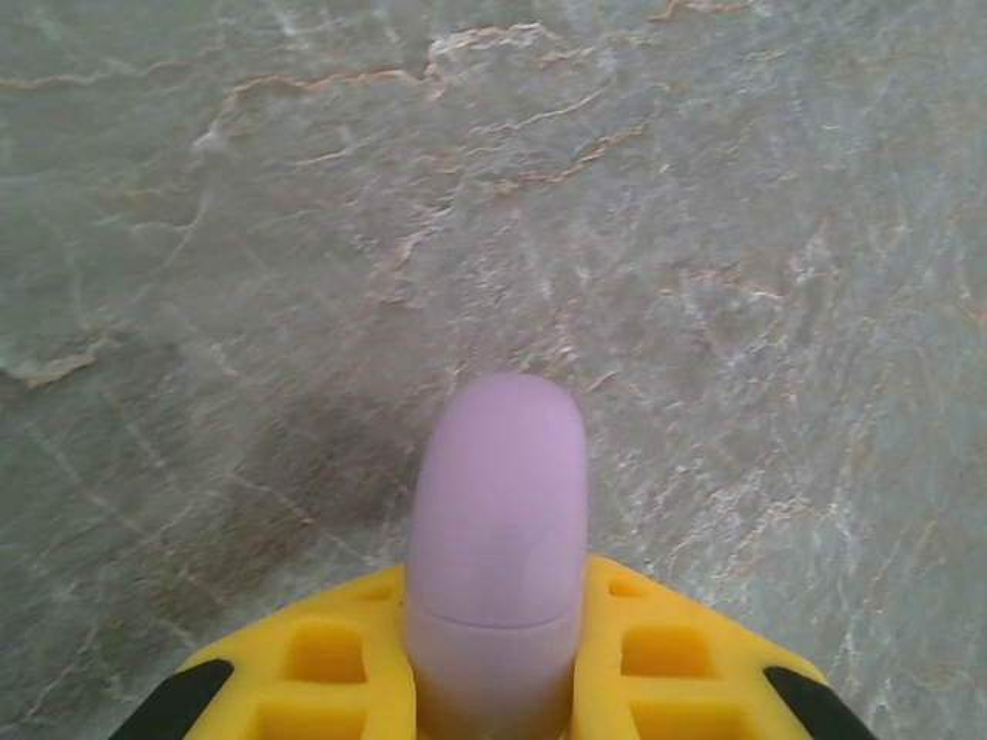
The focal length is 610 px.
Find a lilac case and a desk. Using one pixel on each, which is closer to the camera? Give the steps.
Lilac case: pixel (497, 494), depth ≈ 6.2 cm
Desk: pixel (230, 232), depth ≈ 10.1 cm
Depths: 6.2 < 10.1
Answer: lilac case
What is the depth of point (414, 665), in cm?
6.3
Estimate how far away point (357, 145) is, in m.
0.11
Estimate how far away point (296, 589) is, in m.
0.10
